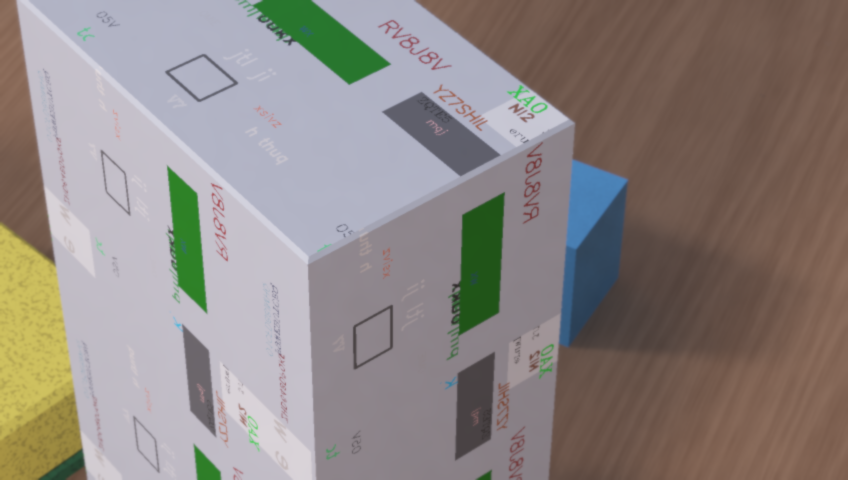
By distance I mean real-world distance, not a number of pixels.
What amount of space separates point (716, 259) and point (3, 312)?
0.663ft

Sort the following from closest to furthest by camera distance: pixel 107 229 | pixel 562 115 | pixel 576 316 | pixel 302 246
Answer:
pixel 302 246, pixel 562 115, pixel 107 229, pixel 576 316

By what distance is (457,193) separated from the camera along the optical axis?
0.379m

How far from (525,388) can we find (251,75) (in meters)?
0.086

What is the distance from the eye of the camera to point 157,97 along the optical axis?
1.291ft

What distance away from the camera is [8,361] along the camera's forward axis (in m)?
0.542

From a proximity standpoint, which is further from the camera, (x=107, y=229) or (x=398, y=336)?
(x=107, y=229)

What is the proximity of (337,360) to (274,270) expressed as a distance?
21 mm

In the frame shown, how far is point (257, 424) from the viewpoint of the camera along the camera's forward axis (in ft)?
1.352

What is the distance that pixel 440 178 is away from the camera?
378mm

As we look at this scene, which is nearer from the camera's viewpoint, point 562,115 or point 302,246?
point 302,246

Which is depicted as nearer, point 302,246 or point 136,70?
point 302,246

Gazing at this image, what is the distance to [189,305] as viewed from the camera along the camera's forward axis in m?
0.414

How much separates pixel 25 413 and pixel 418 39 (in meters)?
0.176

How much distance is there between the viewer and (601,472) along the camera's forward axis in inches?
22.00

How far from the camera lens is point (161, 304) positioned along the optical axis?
425mm

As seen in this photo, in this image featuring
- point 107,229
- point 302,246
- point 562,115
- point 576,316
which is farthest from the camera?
point 576,316

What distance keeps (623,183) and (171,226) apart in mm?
208

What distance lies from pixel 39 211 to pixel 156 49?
0.236 m

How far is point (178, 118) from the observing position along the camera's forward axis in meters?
0.389

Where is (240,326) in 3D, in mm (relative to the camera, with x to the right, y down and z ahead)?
(-34, 16, 398)

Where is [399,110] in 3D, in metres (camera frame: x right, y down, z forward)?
(-0.004, -0.023, 0.391)

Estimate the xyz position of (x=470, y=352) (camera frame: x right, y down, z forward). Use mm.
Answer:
(9, 21, 411)
